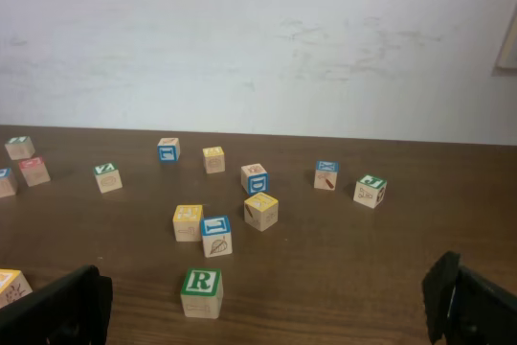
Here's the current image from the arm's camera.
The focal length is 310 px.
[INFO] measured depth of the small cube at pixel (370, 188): 40.5 cm.
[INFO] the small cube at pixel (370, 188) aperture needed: 3.6 cm.
